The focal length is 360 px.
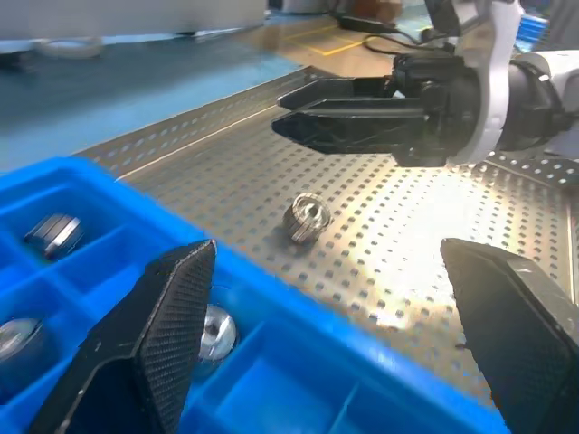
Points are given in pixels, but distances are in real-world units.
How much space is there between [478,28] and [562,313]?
16.8 centimetres

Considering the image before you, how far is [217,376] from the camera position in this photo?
0.535ft

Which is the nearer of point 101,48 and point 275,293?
point 275,293

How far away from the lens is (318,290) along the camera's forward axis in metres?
0.262

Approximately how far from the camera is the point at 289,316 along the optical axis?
0.178m

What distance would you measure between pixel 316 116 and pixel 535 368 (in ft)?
0.475

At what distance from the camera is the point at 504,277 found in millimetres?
74

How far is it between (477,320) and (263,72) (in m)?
0.598

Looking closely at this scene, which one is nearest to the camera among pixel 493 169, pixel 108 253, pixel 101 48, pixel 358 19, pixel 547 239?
pixel 108 253

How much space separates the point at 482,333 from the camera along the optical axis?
8.2 cm

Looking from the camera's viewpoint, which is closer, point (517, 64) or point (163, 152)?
point (517, 64)

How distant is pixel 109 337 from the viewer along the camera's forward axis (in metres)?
0.063

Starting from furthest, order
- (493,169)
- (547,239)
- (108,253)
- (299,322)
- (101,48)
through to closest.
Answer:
1. (101,48)
2. (493,169)
3. (547,239)
4. (108,253)
5. (299,322)

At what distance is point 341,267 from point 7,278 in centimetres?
22.0

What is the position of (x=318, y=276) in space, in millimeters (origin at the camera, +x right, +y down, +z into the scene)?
(23, 43, 273)

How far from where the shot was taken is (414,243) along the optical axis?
1.039ft

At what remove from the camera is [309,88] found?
232 mm

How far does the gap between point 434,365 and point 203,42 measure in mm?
685

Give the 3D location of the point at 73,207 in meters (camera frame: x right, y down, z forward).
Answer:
(-0.146, -0.009, 0.237)

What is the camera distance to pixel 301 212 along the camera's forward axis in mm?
290

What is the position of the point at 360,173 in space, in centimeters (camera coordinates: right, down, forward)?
(8.0, -5.4, 39.7)

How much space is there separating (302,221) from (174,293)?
0.701 feet

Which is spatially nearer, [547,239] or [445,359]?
[445,359]
